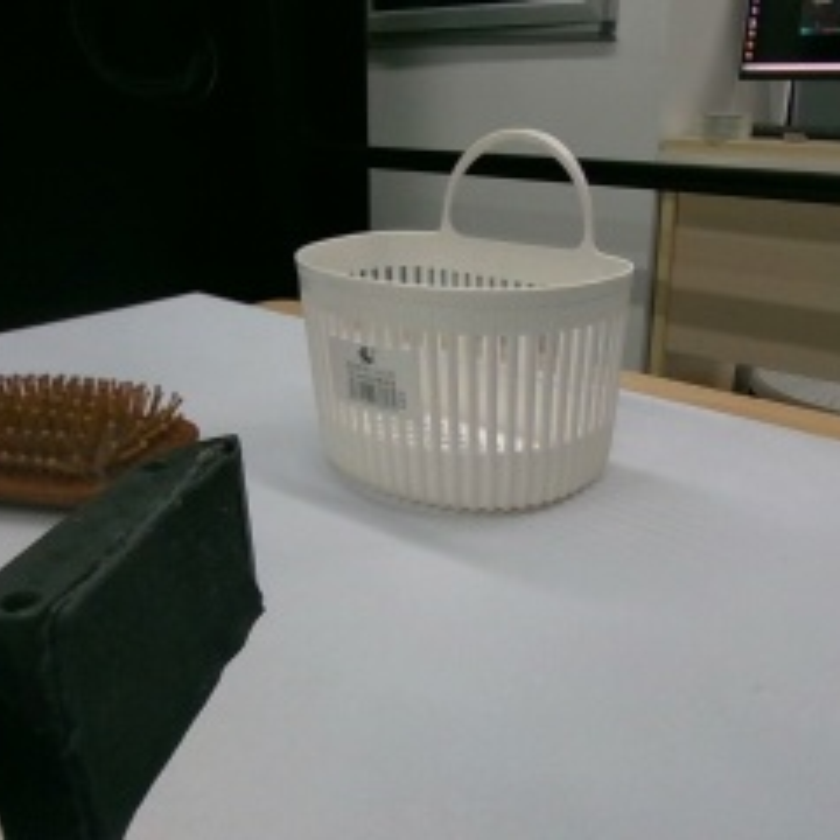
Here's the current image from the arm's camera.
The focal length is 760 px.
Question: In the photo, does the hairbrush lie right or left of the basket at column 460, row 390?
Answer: left

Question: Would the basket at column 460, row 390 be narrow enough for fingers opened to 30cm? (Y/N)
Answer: Y.

